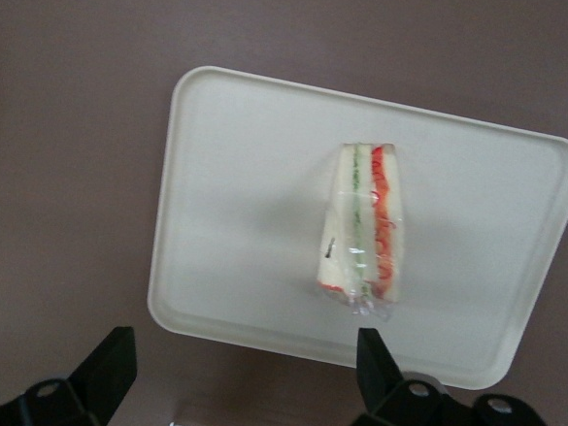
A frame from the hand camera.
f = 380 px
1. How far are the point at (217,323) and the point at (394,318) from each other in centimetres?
18.5 centimeters
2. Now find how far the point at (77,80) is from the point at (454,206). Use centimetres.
37.2 centimeters
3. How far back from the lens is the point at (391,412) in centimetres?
9.4 centimeters
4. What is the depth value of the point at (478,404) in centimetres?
9.8 centimeters
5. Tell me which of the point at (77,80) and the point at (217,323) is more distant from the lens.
The point at (217,323)
